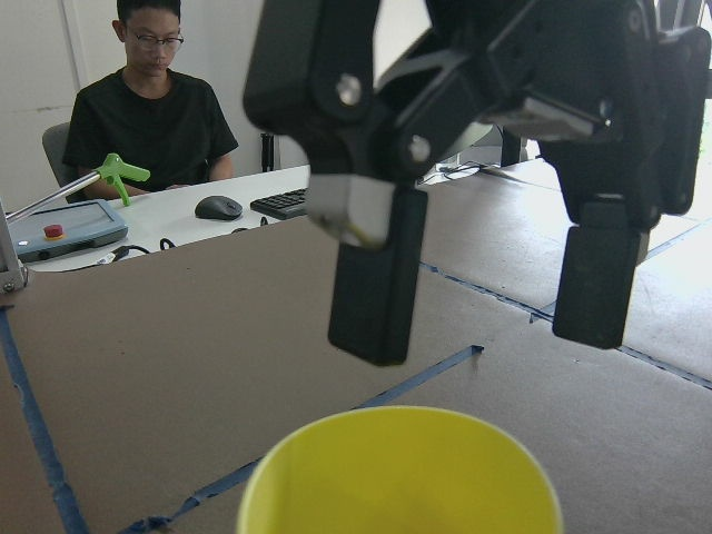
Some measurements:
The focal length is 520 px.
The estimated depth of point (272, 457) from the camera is 13.1cm.
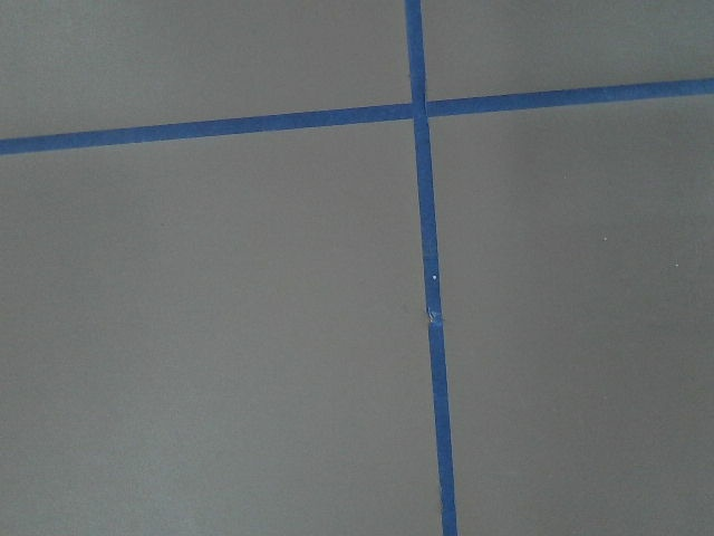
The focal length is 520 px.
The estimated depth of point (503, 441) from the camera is 35.2cm.
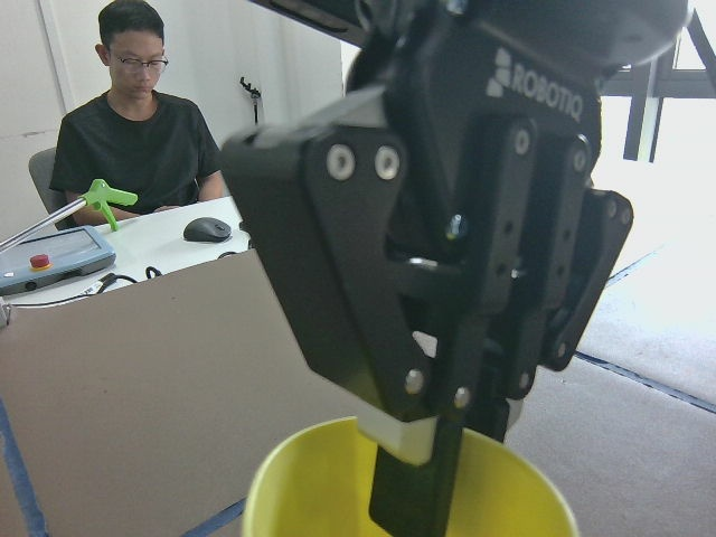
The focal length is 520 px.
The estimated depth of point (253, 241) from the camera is 10.4cm.
